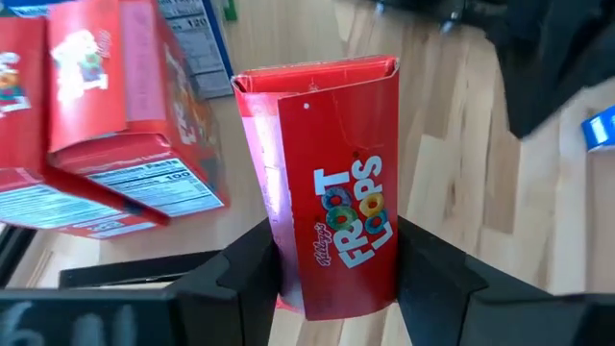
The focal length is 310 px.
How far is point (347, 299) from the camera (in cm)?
8.1
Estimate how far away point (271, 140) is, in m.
0.07
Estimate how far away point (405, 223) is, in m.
0.10
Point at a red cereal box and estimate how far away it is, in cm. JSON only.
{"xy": [319, 107], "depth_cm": 6.4}
